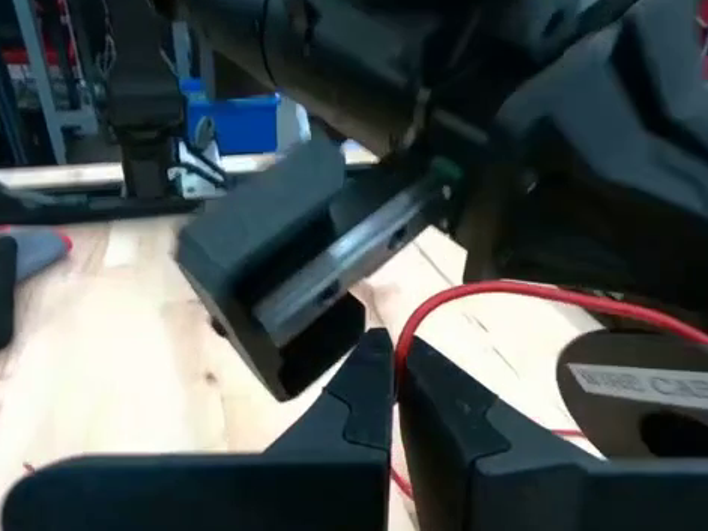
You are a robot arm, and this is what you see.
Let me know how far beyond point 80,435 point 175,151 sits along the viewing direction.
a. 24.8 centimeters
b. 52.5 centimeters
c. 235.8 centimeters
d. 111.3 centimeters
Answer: a
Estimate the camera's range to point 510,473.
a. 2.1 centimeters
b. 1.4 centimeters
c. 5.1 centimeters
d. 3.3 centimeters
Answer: c
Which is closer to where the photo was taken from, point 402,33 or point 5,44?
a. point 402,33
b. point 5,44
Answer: a
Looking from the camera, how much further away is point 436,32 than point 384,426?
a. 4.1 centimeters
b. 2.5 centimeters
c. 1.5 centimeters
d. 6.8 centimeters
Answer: a
